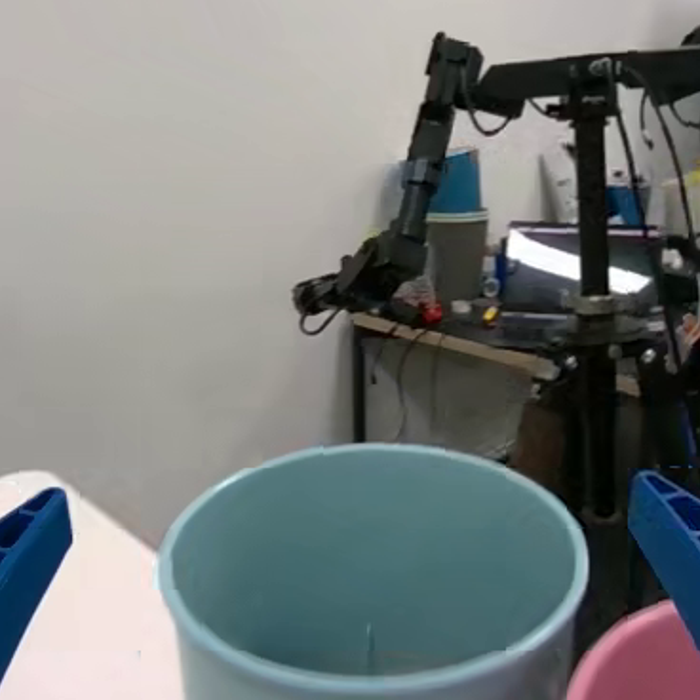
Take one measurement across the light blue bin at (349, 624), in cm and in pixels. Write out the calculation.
True size ~ 13.3 cm
Edge pixels: (183, 669), (567, 669)
Size in pixels = 567 - 183 = 384 px
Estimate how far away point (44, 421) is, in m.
1.412
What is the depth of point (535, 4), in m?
2.304
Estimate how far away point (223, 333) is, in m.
1.665
